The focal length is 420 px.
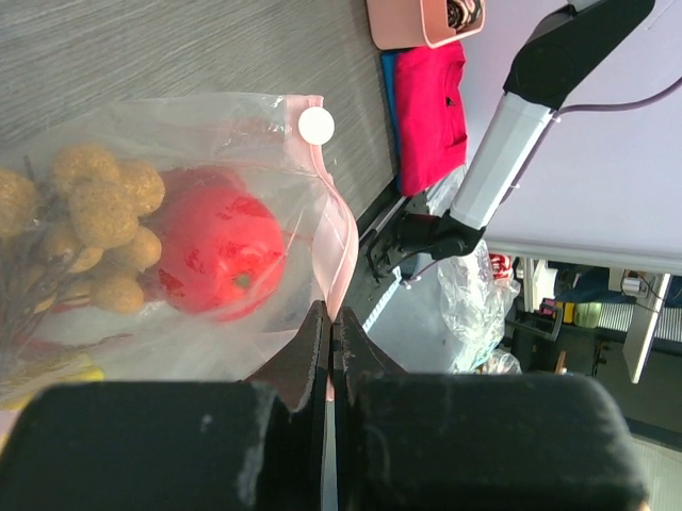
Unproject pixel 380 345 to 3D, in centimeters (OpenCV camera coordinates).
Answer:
(6.5, 14.6, 69.8)

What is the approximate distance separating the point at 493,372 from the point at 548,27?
132.8cm

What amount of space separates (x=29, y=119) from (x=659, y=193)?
902 millimetres

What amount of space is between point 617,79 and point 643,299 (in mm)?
653

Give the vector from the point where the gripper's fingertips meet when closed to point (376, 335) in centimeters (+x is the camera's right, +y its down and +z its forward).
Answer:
(6.0, 10.9, 53.5)

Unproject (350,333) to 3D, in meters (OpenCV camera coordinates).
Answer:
(0.002, 0.020, 0.111)

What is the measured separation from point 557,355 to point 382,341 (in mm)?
3209

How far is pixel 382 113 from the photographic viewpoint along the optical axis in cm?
61.5

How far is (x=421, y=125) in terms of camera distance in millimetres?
639

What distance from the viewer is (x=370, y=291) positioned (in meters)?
0.642

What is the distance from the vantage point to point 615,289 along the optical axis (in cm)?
104.4

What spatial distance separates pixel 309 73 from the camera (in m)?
0.481

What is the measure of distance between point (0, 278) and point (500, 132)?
1.527ft

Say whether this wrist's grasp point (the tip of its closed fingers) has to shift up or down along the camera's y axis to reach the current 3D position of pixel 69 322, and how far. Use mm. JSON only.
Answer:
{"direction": "down", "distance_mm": 21}

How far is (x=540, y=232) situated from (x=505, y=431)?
99.1cm

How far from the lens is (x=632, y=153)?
0.720 meters

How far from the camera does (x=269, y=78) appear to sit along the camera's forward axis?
43.2 centimetres

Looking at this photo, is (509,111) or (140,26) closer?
(140,26)

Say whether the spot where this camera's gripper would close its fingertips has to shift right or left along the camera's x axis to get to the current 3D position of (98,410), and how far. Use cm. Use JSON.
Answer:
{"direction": "left", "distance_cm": 1.6}

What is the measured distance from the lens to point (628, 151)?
0.722 metres

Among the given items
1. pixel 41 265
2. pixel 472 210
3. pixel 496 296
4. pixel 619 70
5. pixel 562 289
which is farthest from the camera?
pixel 562 289

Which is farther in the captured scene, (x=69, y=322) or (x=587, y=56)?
(x=587, y=56)

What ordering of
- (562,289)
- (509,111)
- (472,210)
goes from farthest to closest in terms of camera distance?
(562,289) → (472,210) → (509,111)

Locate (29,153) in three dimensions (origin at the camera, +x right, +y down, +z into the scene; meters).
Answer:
(-0.207, -0.069, 0.274)

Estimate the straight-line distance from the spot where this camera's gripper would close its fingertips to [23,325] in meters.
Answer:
0.219

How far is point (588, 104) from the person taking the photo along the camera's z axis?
0.695 metres

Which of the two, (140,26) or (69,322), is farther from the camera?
(140,26)
